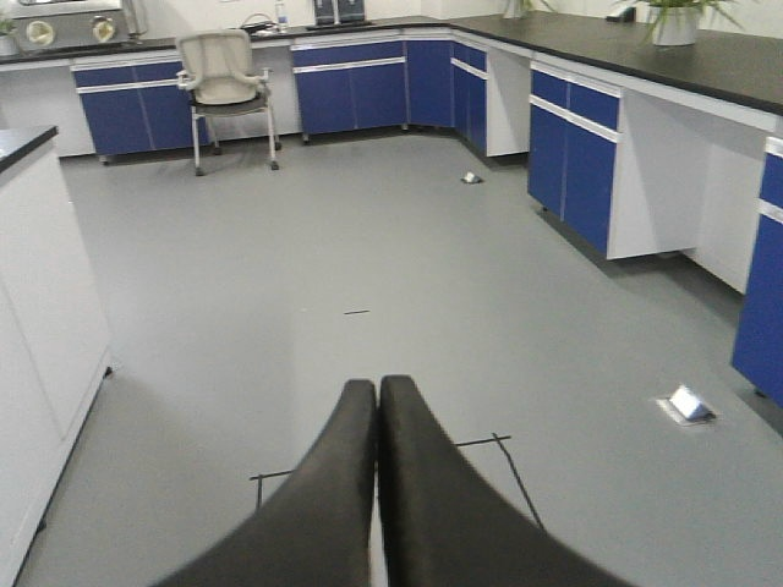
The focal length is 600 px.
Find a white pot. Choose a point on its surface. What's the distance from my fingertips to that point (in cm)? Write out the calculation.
Where the fingertips would meet: at (378, 417), depth ≈ 12.0 cm
White pot: at (678, 29), depth ≈ 211.7 cm
Ahead = object depth − fingertip depth = 211.7 − 12.0 = 199.7 cm
Right of the fingertips ≈ 104.6 cm
Down from the fingertips ≈ -85.4 cm
Total distance = √(ahead² + right² + down²) = √(199.7² + 104.6² + (-85.4)²) = 241.1 cm
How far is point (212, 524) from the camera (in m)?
1.339
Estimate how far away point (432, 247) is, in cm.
258.4
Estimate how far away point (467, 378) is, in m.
1.738
